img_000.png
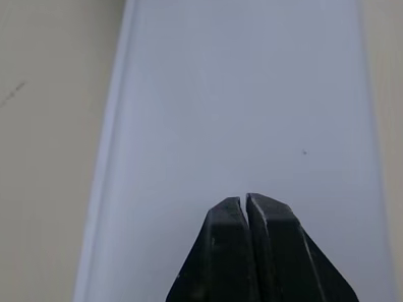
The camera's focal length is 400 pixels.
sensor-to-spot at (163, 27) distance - 14 cm.
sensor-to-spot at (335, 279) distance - 7 cm.
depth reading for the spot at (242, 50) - 14 cm.
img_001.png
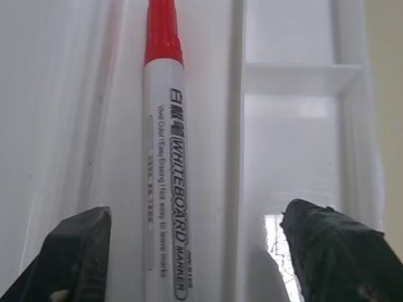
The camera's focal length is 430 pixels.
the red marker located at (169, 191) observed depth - 12 cm.
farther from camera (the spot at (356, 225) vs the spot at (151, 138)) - The spot at (151, 138).
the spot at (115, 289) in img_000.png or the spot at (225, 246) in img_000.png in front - The spot at (225, 246) in img_000.png.
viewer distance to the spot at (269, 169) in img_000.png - 12 cm.
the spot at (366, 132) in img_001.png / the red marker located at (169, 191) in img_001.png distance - 6 cm.
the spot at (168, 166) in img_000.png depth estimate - 11 cm.
